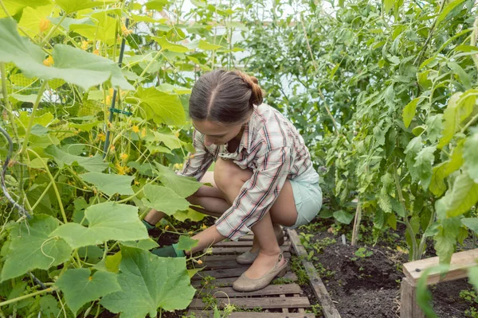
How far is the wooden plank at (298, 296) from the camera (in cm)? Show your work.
Endpoints: (298, 294), (299, 312)
Real span ≈ 8.0 cm
Apparent span = √((299 − 298)² + (312 − 294)²) = 18 px
Focal length ≈ 430 px
Distance from the camera = focal length × real span ÷ apparent span = 430 × 8.0 ÷ 18 = 191.1 cm
